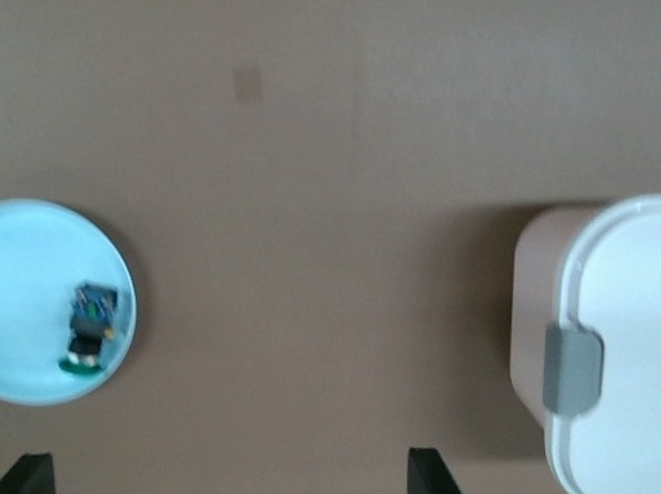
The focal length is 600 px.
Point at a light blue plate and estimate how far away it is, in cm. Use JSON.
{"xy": [6, 271], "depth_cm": 53.6}
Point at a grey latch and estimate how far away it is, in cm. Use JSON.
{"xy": [573, 351], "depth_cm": 40.5}
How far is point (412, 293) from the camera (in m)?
0.554
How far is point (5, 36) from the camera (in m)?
0.506
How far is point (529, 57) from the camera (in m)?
0.523
